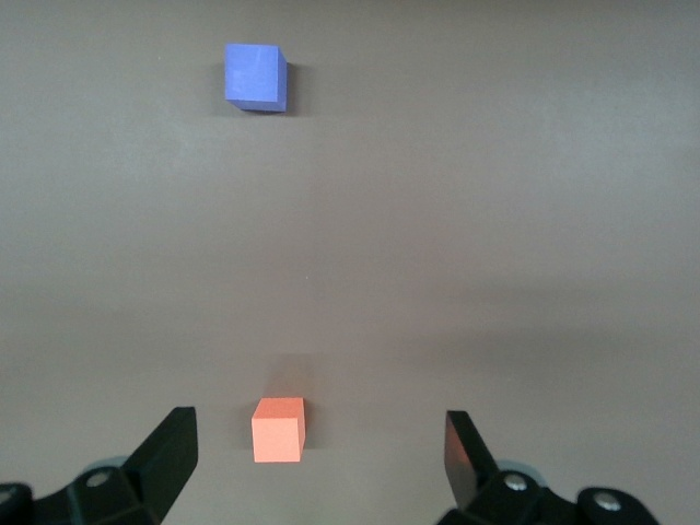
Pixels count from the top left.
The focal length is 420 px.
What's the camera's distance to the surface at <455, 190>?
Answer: 21.9 in.
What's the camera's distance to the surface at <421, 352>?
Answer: 23.4 in.
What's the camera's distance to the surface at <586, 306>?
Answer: 22.9 in.
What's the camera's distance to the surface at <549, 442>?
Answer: 24.3 in.
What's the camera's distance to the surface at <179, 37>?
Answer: 20.7 in.
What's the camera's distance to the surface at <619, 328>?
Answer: 23.1 in.
